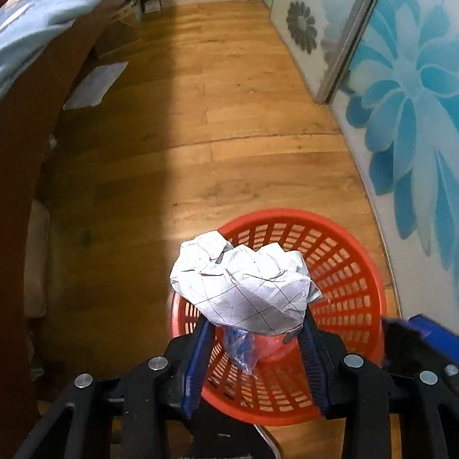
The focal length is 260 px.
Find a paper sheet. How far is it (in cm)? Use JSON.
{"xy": [262, 292], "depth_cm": 9.6}
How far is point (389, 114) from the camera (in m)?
0.45
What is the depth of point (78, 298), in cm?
48.8
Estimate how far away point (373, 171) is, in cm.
57.0
